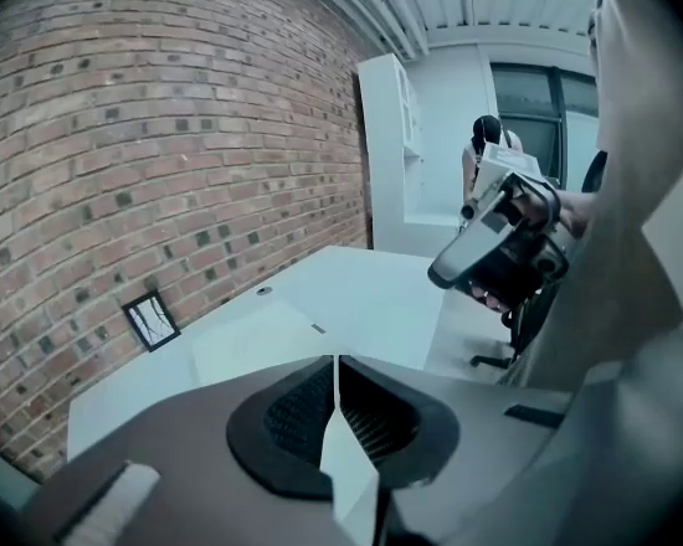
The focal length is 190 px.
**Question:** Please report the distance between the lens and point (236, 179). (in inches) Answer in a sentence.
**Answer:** From where the picture was taken, point (236, 179) is about 21.3 inches away.

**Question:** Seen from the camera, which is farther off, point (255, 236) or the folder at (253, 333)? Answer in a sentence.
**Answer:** When point (255, 236) and the folder at (253, 333) are compared by camera distance, the farther is point (255, 236).

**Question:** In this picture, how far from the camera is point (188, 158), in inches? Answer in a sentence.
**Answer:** Seen from the camera, point (188, 158) lies at a depth of 15.4 inches.

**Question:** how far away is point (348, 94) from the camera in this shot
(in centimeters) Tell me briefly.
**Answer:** The range from the camera to point (348, 94) is 94.5 centimeters.

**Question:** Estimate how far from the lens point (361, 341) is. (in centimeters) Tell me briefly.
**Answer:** Point (361, 341) lies at roughly 40.2 centimeters from the camera.

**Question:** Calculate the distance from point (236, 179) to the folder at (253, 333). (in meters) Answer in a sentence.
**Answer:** Going straight from point (236, 179) to the folder at (253, 333) covers 0.512 meters.

